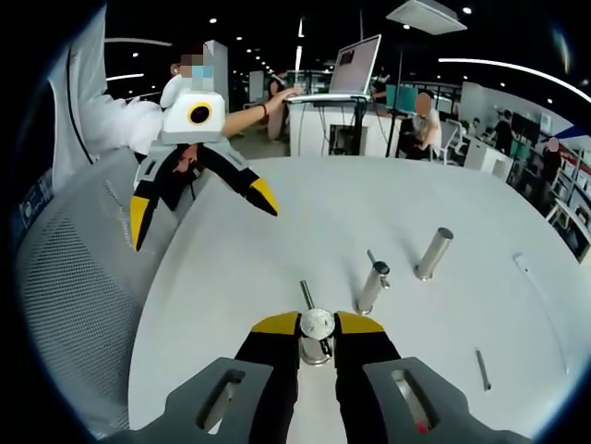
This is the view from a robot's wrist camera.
Measured from the camera, pixel (413,296) is 0.179 m away.
Between pixel (363,278) and pixel (171,158), the distance is 0.253 m.
Along the camera's viewing axis, pixel (463,282) is 0.185 m out.
The z-distance from the camera to pixel (171,158) is 0.174 m.
Pixel (320,205) has a depth from the camera of 0.315 m.
Measured from the camera, pixel (363,278) is 0.202 m away.
Pixel (420,125) lies at a distance from pixel (413,296) of about 1.968 m.
Pixel (420,125) appears at a camera distance of 1.499 m.
